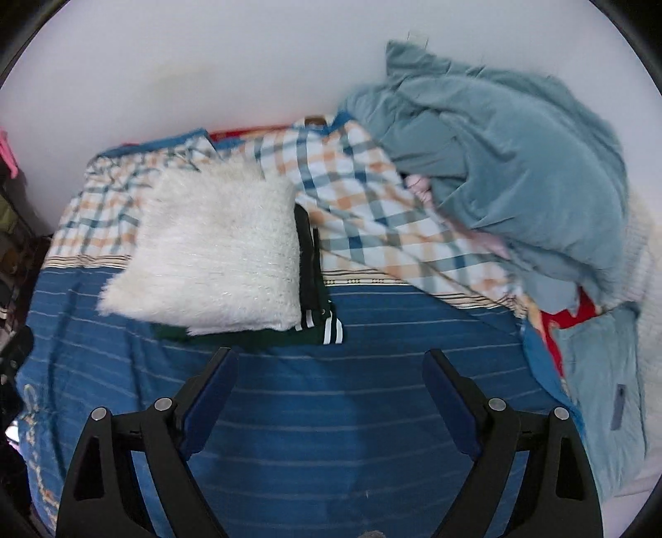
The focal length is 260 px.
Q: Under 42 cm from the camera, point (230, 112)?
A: No.
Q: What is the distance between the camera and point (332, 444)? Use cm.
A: 40.5
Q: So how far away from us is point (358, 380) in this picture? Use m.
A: 0.478
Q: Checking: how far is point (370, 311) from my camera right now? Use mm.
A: 560
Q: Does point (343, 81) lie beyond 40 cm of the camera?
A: Yes.
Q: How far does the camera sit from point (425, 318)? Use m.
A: 0.567
